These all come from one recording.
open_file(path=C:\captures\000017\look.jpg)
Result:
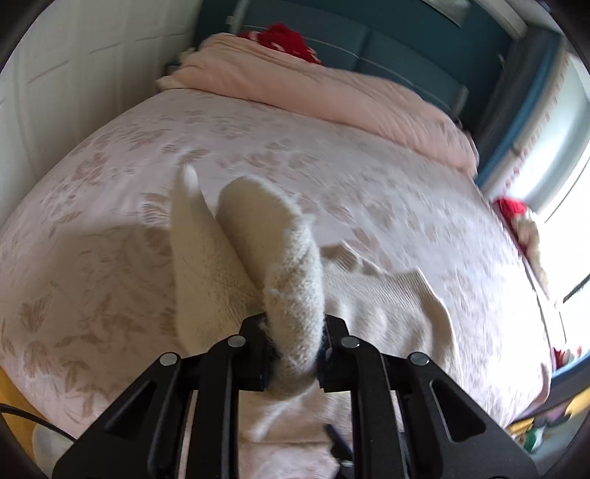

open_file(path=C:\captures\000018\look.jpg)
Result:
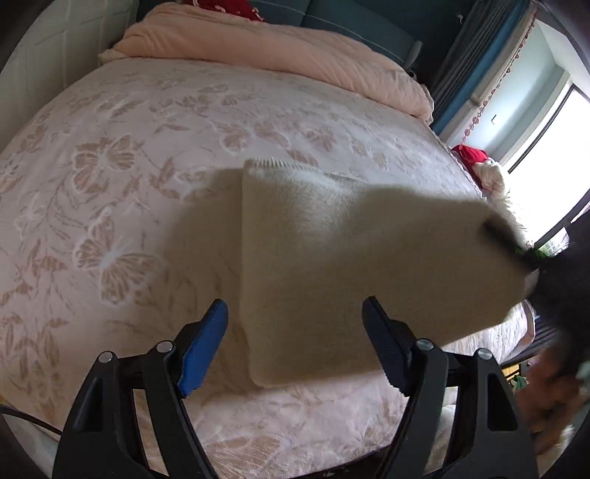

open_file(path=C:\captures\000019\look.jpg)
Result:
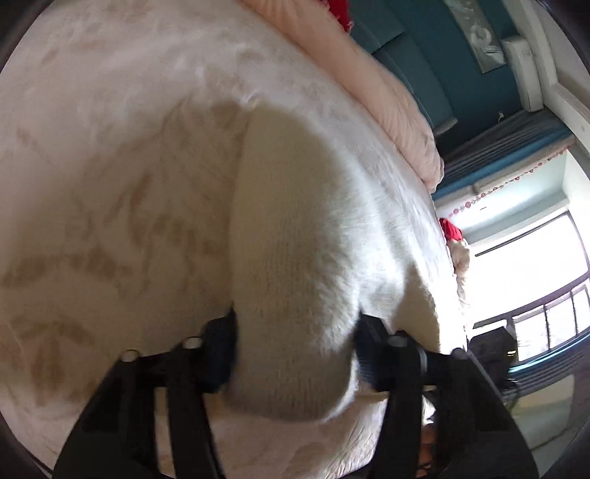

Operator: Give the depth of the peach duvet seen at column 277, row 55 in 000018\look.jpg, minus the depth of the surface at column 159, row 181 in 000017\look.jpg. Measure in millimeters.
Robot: 300 mm
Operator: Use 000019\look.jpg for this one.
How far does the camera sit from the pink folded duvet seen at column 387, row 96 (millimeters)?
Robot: 809 mm
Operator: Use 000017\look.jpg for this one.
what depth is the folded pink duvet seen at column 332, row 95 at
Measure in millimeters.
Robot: 743 mm
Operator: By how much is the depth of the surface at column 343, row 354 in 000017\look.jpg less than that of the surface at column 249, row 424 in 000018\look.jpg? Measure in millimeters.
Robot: 72 mm
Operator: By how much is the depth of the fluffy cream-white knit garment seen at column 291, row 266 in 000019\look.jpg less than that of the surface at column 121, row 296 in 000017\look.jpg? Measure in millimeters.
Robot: 104 mm
